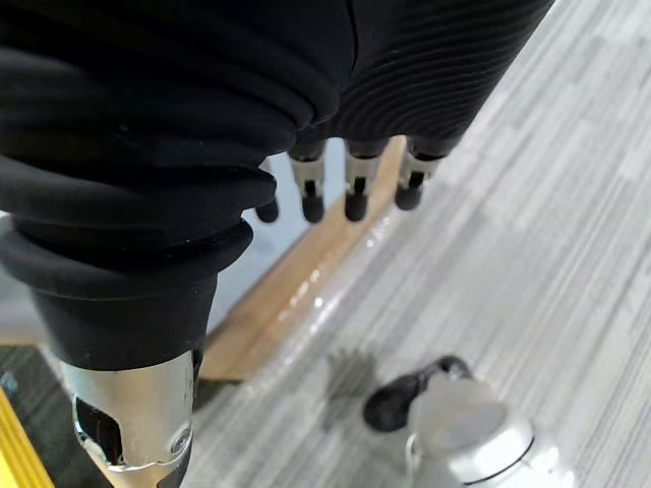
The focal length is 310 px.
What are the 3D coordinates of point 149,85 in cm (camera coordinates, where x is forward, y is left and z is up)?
(3.7, 2.1, 2.1)

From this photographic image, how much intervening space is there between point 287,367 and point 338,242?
0.848 ft

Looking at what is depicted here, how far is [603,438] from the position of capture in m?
0.475

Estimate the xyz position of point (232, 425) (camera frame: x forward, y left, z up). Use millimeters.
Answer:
(571, 163, -311)

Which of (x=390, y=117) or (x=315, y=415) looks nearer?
(x=390, y=117)

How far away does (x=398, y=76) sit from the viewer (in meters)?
0.068

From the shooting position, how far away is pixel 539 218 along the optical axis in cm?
60.3

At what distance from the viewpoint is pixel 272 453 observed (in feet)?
1.783

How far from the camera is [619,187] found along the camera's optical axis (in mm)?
601

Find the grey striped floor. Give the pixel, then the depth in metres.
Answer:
[529, 263], 0.576 metres

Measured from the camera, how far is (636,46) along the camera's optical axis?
0.716 metres

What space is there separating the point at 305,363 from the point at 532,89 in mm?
802

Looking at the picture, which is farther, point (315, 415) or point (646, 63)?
point (646, 63)

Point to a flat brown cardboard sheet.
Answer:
[296, 295]

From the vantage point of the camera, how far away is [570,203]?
0.605 meters

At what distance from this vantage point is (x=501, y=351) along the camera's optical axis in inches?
21.00

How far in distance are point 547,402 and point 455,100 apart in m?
0.603

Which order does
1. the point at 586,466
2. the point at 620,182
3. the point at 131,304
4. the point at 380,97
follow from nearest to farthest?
the point at 131,304 < the point at 380,97 < the point at 586,466 < the point at 620,182

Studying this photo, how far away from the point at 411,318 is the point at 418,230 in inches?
7.21
